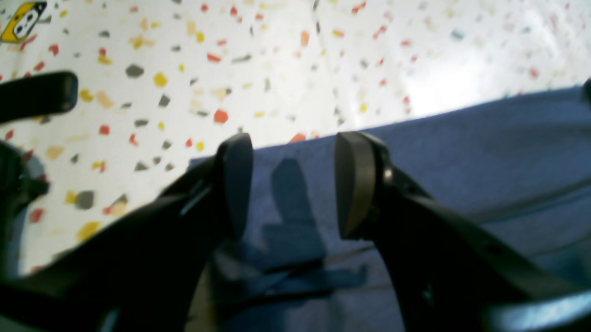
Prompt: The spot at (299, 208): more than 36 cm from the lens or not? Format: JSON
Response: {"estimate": false}

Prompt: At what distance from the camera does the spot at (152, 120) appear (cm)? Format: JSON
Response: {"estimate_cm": 19.7}

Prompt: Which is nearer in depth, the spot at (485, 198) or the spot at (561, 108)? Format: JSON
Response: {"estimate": "spot at (485, 198)"}

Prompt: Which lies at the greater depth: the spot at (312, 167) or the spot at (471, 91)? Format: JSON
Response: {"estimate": "spot at (471, 91)"}

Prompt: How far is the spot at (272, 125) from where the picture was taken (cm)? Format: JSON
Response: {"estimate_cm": 20.4}

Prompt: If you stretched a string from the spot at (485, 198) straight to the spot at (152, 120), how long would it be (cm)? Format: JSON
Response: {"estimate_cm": 26.4}

